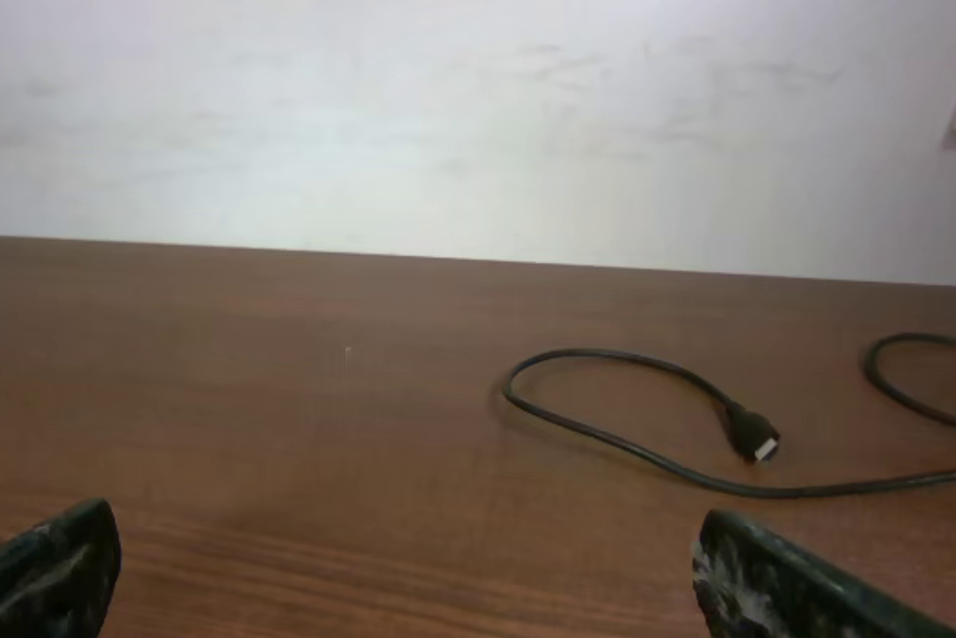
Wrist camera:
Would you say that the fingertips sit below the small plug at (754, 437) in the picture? Yes.
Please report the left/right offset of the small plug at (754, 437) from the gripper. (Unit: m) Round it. 0.20 m to the right to line up with the small plug at (754, 437).
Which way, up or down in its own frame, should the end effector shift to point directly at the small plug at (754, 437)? In the end effector's frame, the vertical direction toward the small plug at (754, 437) is down.
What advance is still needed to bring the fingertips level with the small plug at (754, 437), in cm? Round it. Close to 23 cm.
